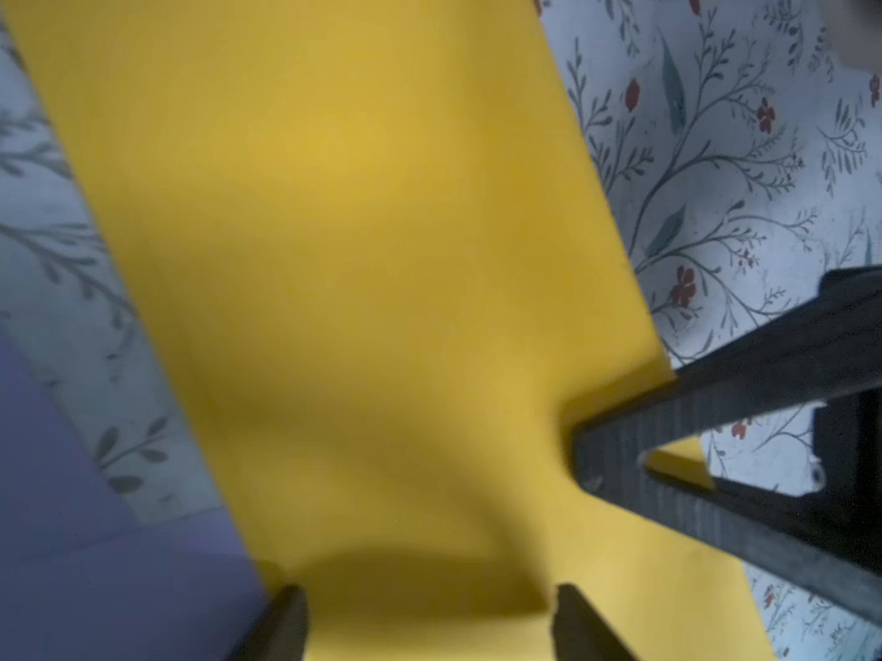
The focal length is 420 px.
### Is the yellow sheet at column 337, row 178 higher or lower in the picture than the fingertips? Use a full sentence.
In the picture, the yellow sheet at column 337, row 178 appears higher than the fingertips.

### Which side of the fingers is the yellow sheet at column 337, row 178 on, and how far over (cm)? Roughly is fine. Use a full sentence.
Laterally, the yellow sheet at column 337, row 178 lies away from the gripper tips by 2 centimeters to the left.

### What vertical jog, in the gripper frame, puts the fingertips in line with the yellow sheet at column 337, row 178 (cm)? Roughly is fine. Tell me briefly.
The gripper should go 8 centimeters up.

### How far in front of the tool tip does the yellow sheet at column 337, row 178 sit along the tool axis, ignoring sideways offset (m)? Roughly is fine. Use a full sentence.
To be level with the yellow sheet at column 337, row 178, the gripper must still advance 0.03 meters.

